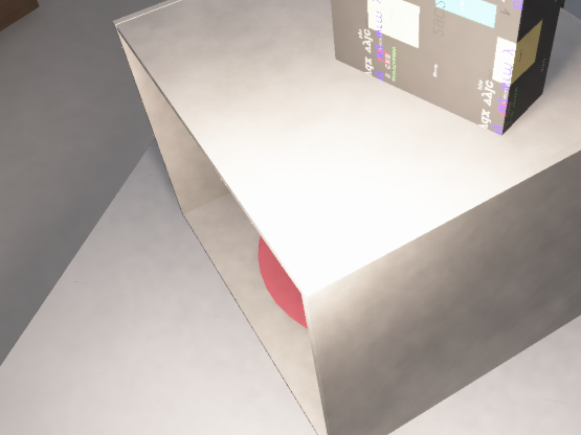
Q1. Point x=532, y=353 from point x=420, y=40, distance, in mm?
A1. 349

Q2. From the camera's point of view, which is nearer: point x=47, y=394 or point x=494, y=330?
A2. point x=494, y=330

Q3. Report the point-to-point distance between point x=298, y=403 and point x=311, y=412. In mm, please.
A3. 16

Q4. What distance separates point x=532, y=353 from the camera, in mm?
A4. 662

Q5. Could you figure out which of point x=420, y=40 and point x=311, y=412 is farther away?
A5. point x=311, y=412

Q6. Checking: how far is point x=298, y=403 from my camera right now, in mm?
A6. 652

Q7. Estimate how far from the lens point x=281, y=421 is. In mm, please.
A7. 649

